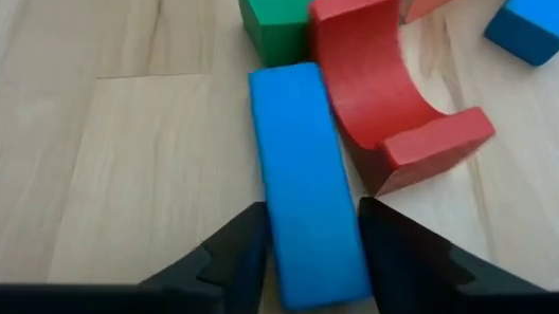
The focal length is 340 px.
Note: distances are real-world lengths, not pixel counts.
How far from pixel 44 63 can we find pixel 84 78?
20 mm

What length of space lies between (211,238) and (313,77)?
2.35 inches

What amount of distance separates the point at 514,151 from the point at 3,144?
0.18m

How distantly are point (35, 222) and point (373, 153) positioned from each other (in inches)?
4.46

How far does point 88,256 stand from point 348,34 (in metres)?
0.11

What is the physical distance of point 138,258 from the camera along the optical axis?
0.361 ft

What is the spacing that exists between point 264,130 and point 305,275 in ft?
0.14

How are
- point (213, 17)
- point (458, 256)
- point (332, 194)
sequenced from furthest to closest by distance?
point (213, 17), point (332, 194), point (458, 256)

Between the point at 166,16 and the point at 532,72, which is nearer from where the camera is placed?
the point at 532,72

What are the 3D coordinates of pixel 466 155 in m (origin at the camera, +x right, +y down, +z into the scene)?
(0.055, 0.000, 0.101)

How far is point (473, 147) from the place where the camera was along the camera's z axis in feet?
0.31

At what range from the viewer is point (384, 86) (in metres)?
0.12

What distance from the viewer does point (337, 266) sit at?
0.09 m

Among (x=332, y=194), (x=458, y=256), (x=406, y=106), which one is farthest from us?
(x=406, y=106)

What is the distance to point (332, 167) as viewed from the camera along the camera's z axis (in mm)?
99

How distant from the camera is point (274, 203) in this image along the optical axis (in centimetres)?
9.7

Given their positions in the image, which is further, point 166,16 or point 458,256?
point 166,16

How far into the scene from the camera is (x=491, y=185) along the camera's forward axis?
109 millimetres

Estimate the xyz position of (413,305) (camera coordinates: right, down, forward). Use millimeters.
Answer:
(28, 31, 72)

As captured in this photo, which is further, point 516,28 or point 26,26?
point 26,26

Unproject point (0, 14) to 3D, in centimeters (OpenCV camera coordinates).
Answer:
(-12.2, -6.3, 15.1)

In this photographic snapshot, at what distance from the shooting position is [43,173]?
0.403 feet

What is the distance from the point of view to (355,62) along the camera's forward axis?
11.8cm
